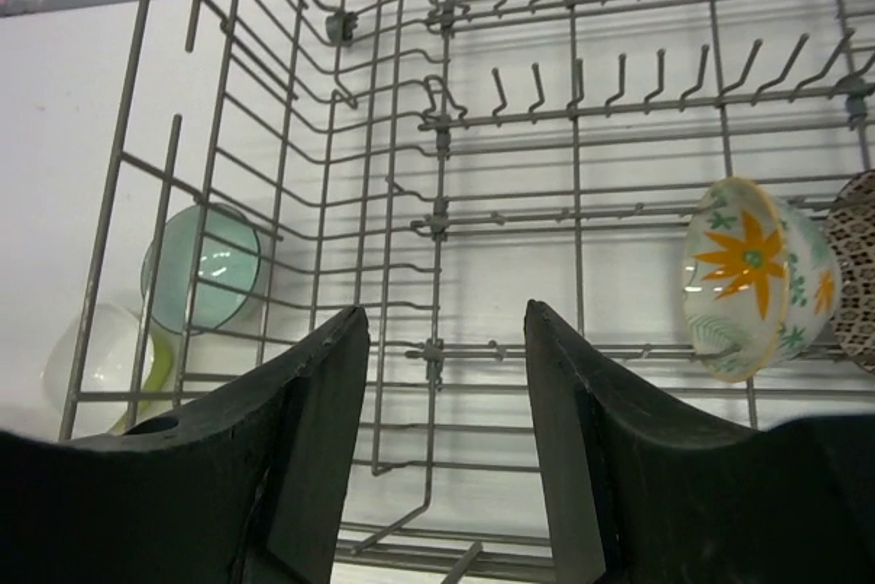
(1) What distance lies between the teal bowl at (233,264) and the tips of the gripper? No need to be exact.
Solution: 41 centimetres
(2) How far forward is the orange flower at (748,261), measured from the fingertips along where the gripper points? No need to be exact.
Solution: 15 centimetres
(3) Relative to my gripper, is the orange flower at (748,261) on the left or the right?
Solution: right
